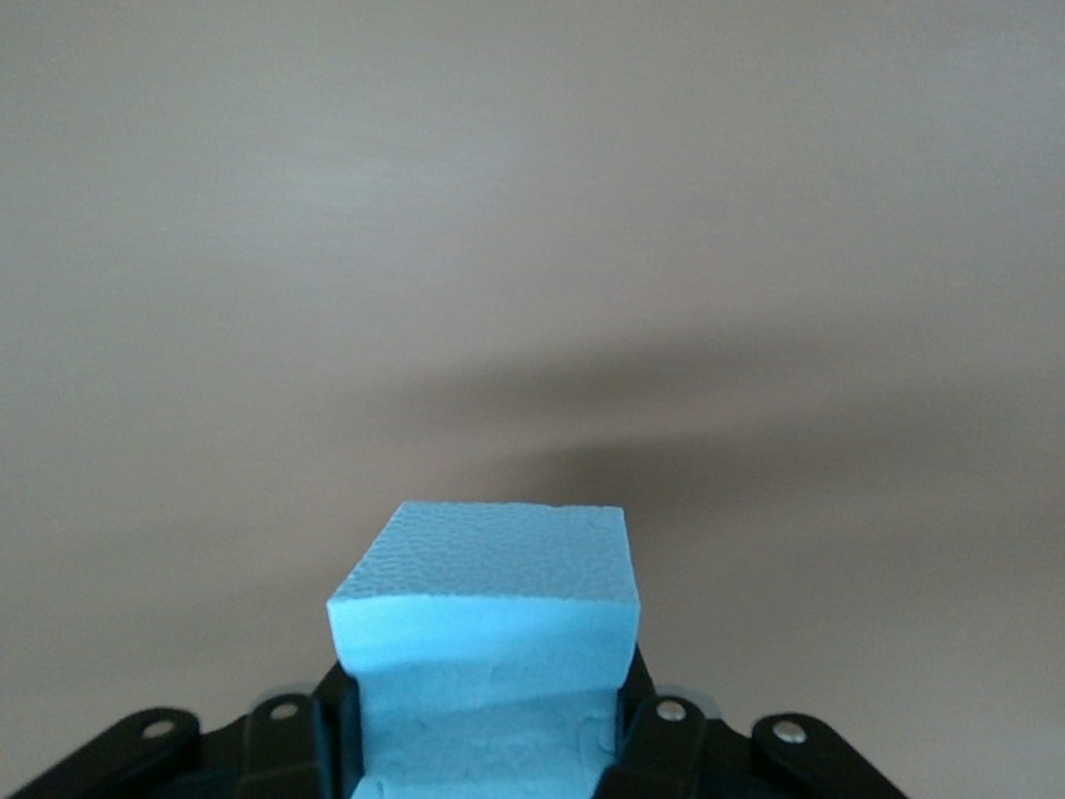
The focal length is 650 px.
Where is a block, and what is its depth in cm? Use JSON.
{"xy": [486, 620], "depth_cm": 12.2}
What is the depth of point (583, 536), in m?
0.15
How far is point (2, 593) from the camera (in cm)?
34.5
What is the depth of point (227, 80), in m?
0.29
